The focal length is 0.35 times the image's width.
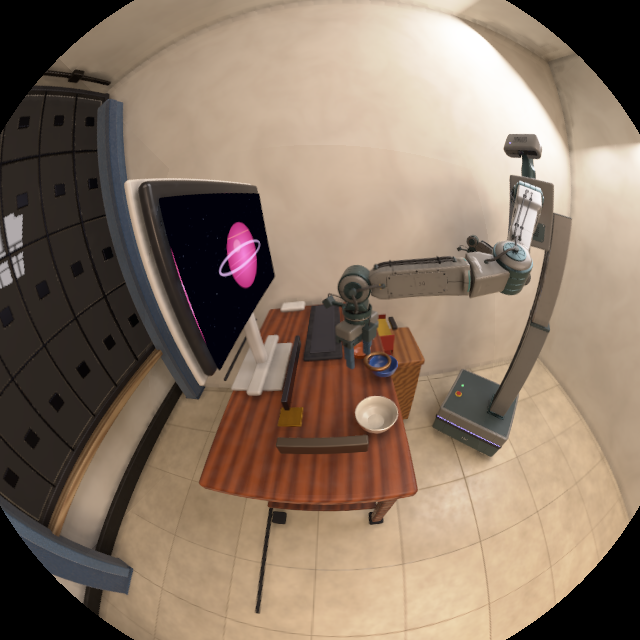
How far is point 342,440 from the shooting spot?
19.86 inches

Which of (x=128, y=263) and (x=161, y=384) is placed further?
(x=161, y=384)

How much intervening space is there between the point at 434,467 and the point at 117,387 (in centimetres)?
216.9

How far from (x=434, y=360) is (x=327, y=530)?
1.461 metres

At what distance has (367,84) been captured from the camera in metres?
0.707

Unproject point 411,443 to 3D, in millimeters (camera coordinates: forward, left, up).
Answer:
(1239, -607, -820)

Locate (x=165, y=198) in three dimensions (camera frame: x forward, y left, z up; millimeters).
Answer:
(314, 299, 235)

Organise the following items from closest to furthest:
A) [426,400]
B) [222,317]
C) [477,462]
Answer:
1. [222,317]
2. [477,462]
3. [426,400]

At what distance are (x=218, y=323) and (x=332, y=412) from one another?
17.99 inches

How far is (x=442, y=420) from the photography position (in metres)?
1.176

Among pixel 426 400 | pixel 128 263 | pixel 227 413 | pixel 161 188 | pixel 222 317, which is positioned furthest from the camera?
pixel 426 400

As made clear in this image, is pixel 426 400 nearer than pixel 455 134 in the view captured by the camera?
No

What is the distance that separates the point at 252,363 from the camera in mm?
949

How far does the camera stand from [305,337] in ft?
3.613

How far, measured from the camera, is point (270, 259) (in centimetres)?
101.4

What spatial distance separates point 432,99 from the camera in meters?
0.705

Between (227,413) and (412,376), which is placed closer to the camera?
(227,413)

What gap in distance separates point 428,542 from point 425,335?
4.557 feet

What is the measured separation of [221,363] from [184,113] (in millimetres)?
1528

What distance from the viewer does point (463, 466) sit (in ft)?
3.240

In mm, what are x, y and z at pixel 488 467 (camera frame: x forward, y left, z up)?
(913, -1079, -944)

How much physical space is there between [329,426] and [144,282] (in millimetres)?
1539

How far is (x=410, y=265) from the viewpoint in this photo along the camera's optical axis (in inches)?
16.41
